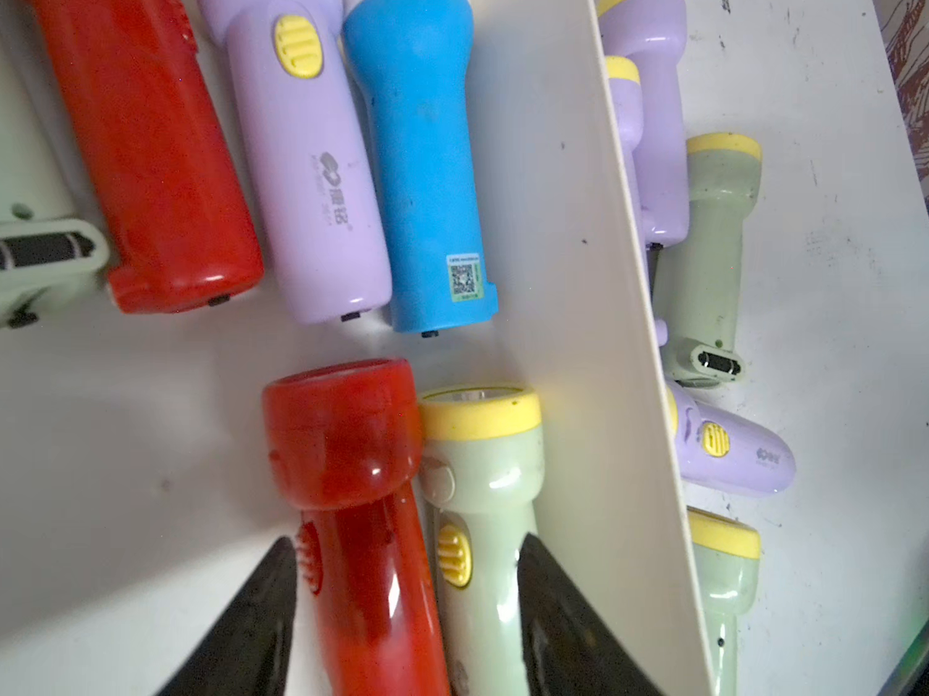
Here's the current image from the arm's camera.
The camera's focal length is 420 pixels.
Query: Measured horizontally, which is nearer the left border of the photo: the lilac flashlight at (269, 0) or the red flashlight at (112, 18)?
Result: The red flashlight
Query: Sliding the camera sideways to get the red flashlight at (112, 18) out of the shot quickest, which way should it move, left or right?
Result: Right
